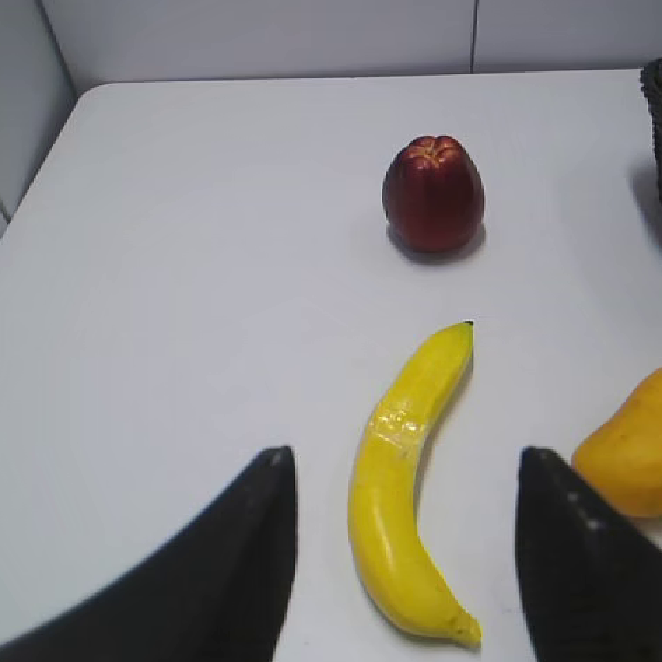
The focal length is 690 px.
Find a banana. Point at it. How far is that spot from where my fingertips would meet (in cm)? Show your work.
Where the fingertips would meet: pixel (403, 492), depth ≈ 12.0 cm
Banana: pixel (407, 483), depth ≈ 34.8 cm
Forward = object depth - fingertip depth = 34.8 - 12.0 = 22.8 cm
Right of the fingertips ≈ 0.6 cm
Down from the fingertips ≈ 5.5 cm
Straight-line distance = √(forward² + right² + down²) = √(22.8² + 0.6² + 5.5²) = 23.5 cm
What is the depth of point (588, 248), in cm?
50.7
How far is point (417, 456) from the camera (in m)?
0.361
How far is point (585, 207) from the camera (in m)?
0.540
